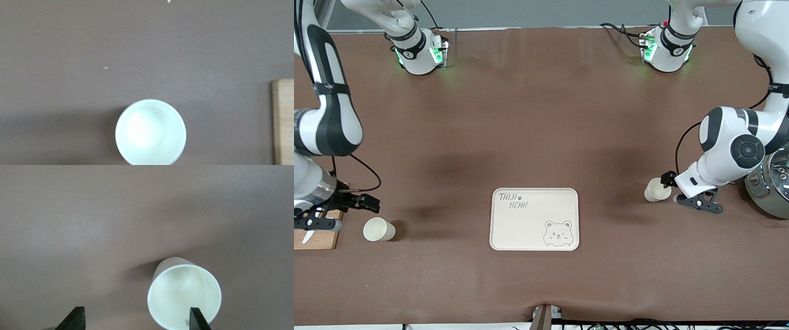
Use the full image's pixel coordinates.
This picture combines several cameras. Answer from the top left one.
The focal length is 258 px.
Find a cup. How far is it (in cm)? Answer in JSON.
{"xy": [151, 133], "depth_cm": 34.6}
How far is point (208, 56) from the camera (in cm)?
35.2
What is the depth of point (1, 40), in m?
0.358
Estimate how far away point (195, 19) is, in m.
0.351
